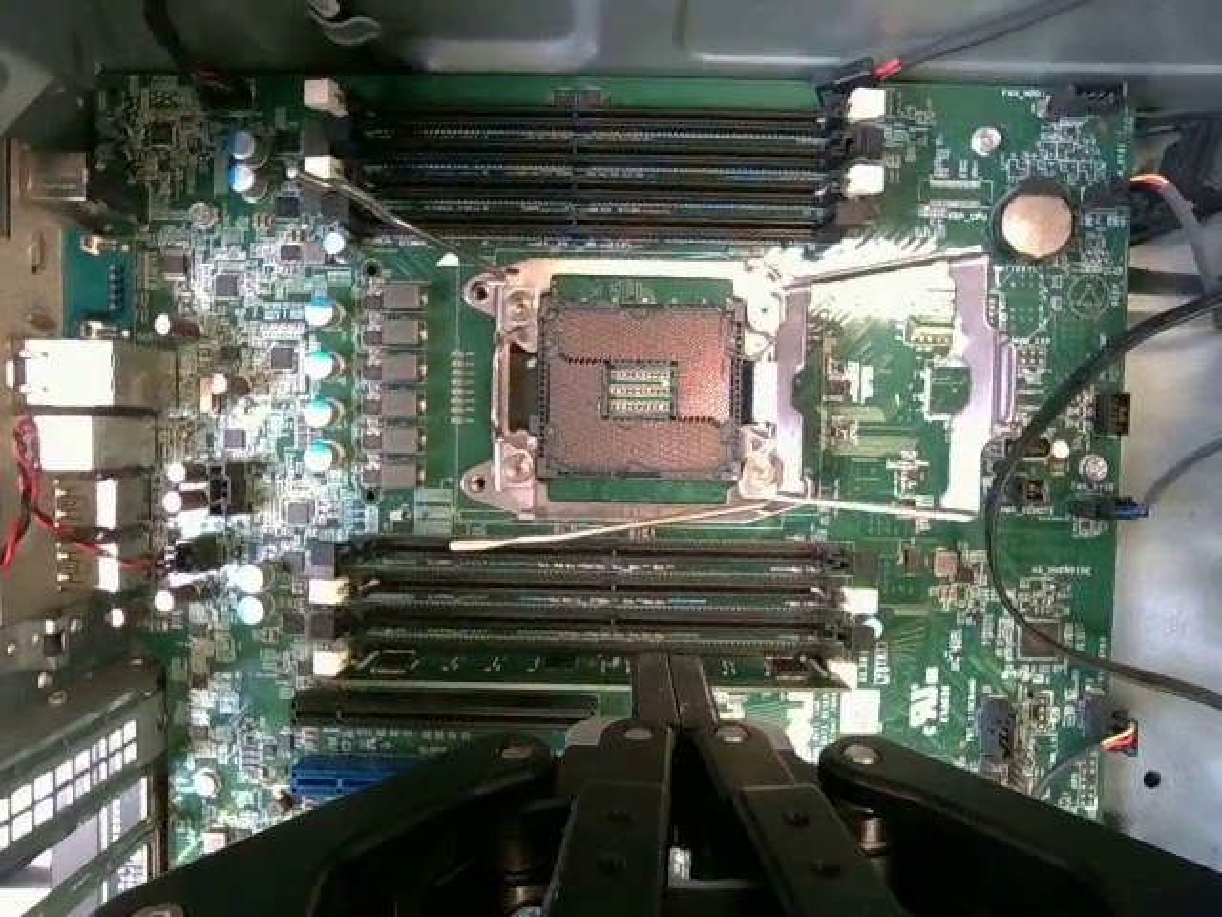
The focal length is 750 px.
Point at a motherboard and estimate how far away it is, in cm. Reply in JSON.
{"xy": [718, 354], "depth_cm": 21.8}
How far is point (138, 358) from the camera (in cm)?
20.3
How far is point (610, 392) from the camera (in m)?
0.219
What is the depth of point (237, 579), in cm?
21.6
